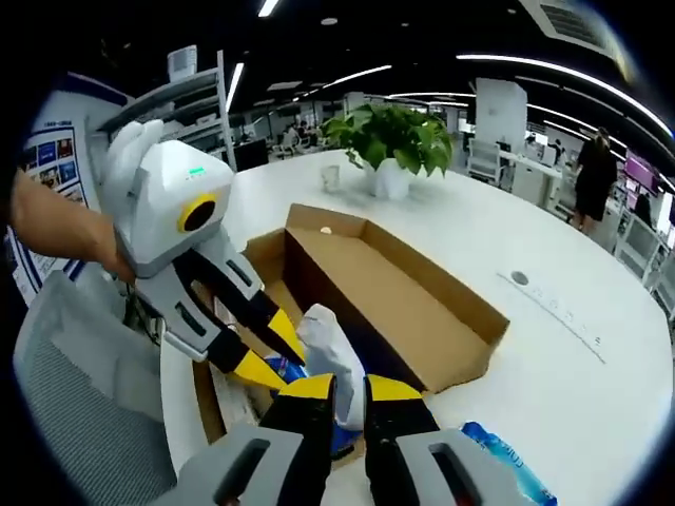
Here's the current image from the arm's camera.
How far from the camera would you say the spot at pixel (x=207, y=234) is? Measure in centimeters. It's roughly 13.2 cm from the lens.
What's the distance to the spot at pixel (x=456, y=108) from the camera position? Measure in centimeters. That's 407.2 cm.
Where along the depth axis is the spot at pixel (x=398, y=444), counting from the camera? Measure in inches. Approximately 2.0 in.
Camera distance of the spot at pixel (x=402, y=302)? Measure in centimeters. The camera is 23.9 cm from the spot at pixel (x=402, y=302).
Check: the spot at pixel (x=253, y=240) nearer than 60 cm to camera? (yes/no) yes
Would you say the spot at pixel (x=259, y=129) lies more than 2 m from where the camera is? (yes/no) yes
